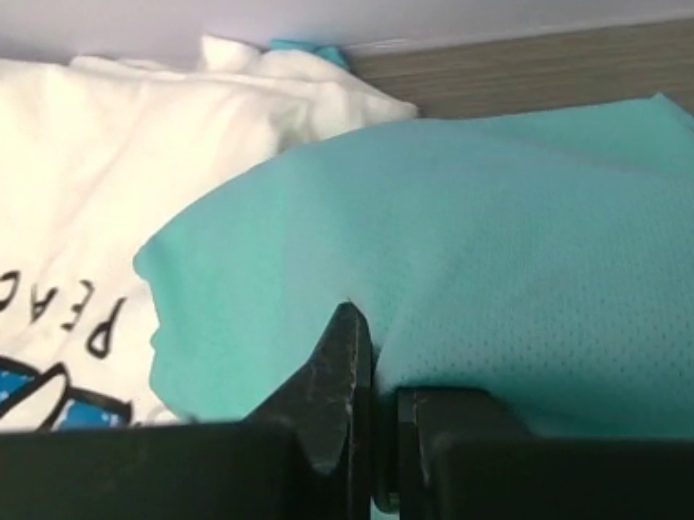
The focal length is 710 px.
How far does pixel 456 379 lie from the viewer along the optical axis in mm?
99

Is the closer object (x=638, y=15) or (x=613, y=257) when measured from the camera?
(x=613, y=257)

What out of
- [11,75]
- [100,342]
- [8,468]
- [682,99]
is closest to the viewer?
[8,468]

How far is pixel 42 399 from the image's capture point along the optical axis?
328mm

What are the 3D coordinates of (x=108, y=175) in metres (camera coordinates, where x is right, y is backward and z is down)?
(-0.114, -0.350, -0.041)

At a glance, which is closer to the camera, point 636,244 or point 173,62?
point 636,244

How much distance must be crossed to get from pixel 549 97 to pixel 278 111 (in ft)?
0.370

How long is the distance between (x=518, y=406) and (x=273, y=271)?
112 millimetres

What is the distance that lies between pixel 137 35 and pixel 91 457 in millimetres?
372

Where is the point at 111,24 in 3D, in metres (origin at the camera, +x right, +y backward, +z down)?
(-0.119, -0.367, -0.119)

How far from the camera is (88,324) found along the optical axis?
12.90 inches

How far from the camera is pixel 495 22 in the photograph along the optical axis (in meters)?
0.299

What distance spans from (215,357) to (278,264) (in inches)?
1.70

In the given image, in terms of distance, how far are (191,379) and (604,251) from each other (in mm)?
157

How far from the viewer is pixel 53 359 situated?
0.334 meters

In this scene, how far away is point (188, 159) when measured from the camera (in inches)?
12.78

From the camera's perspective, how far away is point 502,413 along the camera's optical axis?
0.289ft

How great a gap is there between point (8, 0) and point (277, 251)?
0.252 metres

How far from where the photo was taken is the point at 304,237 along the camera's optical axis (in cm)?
18.8

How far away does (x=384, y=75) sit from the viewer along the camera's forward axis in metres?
0.333

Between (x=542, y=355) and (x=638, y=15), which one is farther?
(x=638, y=15)

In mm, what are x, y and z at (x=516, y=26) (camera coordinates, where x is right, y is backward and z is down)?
(73, -299, -101)

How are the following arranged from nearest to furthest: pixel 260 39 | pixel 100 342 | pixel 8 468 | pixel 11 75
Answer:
pixel 8 468 → pixel 100 342 → pixel 260 39 → pixel 11 75
